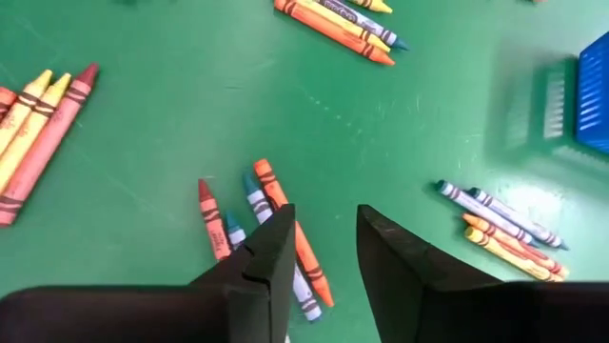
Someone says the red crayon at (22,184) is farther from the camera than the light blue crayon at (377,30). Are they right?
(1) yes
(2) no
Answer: 2
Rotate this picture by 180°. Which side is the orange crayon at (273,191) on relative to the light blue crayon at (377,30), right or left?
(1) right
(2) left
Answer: 1
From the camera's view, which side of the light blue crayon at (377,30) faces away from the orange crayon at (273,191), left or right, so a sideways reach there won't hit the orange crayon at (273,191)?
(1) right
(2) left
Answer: 1
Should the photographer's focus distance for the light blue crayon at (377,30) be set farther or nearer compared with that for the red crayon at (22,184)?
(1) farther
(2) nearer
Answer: 1
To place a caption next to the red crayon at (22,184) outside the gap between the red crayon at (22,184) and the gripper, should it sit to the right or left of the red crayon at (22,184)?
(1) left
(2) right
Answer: 1
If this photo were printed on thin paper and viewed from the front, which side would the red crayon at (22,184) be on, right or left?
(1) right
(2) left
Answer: 2
